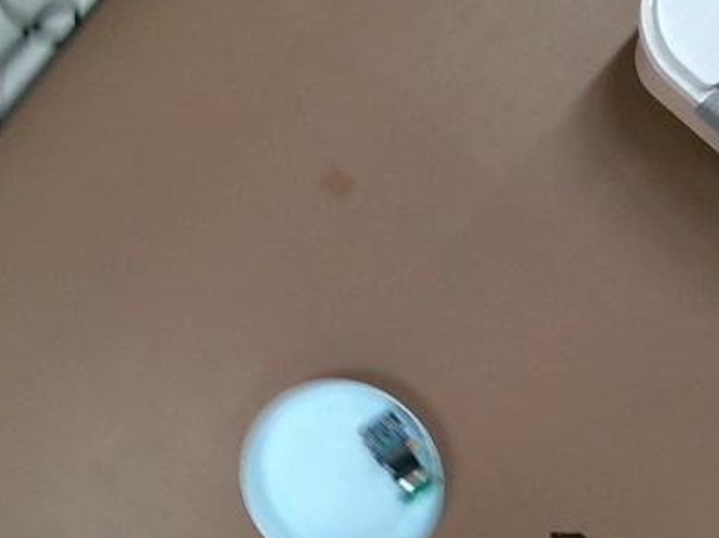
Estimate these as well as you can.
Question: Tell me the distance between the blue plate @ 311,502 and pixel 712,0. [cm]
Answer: They're about 53.4cm apart.

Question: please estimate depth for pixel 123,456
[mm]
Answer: That's 703mm.

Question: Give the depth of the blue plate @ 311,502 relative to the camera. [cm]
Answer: I'd say 67.5cm.

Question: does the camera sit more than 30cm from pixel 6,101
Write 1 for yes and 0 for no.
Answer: 1

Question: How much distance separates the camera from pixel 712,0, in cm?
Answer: 46.4cm or so.

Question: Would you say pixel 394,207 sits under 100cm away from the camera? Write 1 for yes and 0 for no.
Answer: 1

